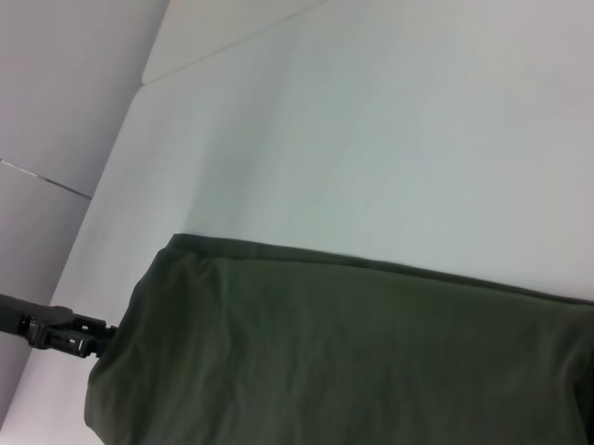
Comparing the table at (x=391, y=121) with point (x=30, y=74), the object at greater depth is point (x=30, y=74).
A string stretched from the table at (x=391, y=121) to point (x=540, y=107) would measure 12.2 cm.
When point (x=430, y=79) and point (x=538, y=161) are compared by distance to the camera, the closer is point (x=538, y=161).
